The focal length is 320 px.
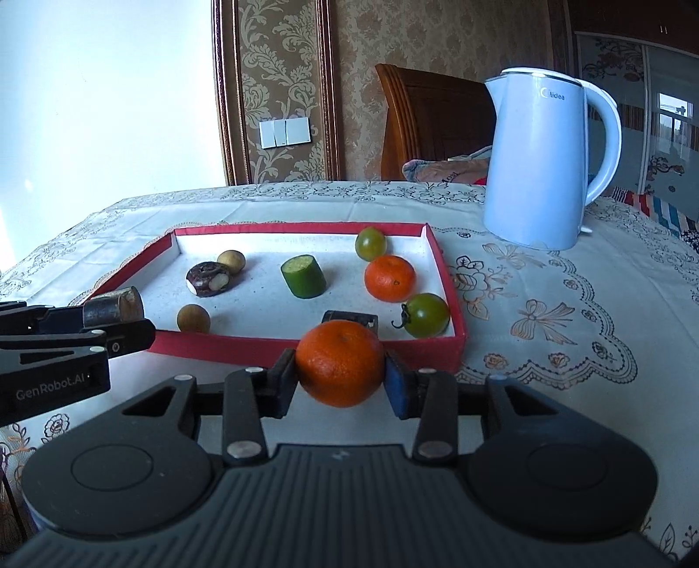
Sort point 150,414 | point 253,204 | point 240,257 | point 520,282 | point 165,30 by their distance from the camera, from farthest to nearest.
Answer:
point 165,30
point 253,204
point 240,257
point 520,282
point 150,414

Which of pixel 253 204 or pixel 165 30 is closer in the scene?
pixel 253 204

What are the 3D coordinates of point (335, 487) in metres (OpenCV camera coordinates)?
(-0.001, 0.036, 0.047)

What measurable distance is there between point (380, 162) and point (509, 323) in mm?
1185

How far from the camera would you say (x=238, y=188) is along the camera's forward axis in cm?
70.2

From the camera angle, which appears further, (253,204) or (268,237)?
(253,204)

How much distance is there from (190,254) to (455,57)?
1626 mm

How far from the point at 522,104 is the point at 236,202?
0.507m

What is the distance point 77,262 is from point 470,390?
567mm

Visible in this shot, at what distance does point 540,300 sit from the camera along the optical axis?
0.873 ft

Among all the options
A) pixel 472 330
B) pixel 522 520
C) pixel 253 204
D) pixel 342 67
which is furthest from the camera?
pixel 342 67

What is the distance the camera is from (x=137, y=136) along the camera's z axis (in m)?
0.811

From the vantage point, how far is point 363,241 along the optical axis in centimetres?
33.6

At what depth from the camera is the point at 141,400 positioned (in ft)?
0.227

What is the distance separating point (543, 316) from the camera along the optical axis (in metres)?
0.245

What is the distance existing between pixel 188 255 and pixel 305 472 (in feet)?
1.275

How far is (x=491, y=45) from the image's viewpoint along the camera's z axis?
1.410 meters

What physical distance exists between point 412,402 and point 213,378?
0.163 m

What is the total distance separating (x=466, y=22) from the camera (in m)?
1.257

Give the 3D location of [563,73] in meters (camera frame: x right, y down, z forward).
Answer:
(1.964, -1.780, 1.919)

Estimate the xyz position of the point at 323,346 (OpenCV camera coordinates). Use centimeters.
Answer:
(-0.6, 2.7, 12.4)

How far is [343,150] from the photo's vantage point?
1181mm

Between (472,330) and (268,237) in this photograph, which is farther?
(268,237)
